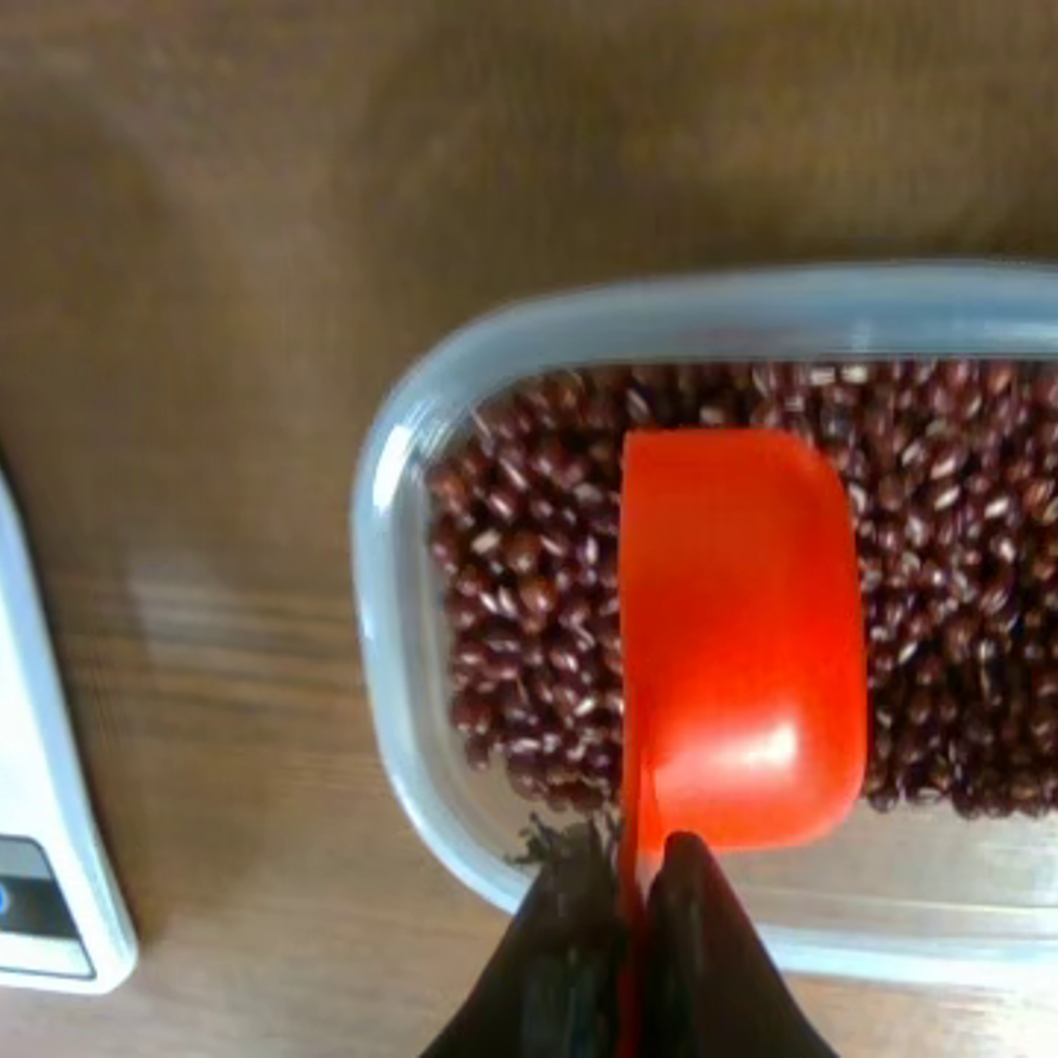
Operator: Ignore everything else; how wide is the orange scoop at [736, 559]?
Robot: My estimate is 0.028 meters.
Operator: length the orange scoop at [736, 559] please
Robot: I make the orange scoop at [736, 559] about 0.051 meters.
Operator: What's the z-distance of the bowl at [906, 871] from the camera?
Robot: Around 0.243 meters.
